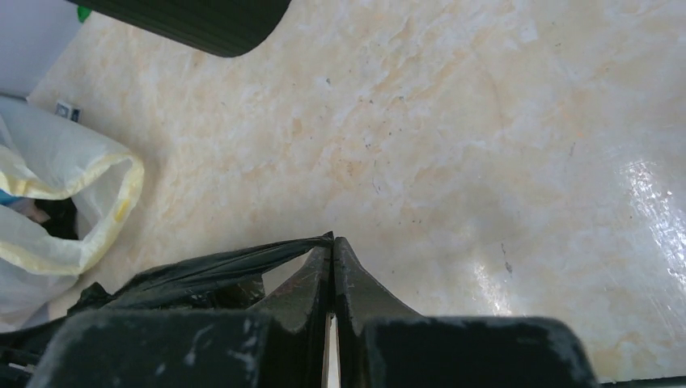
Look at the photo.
- the point at (476, 146) depth (centimetres): 27.4
- estimated depth of the point at (70, 171) (centimetres): 45.4
- the point at (515, 313) camera depth (centimetres): 25.3
- the point at (184, 115) to the point at (515, 313) straight line (centimetres): 45.0
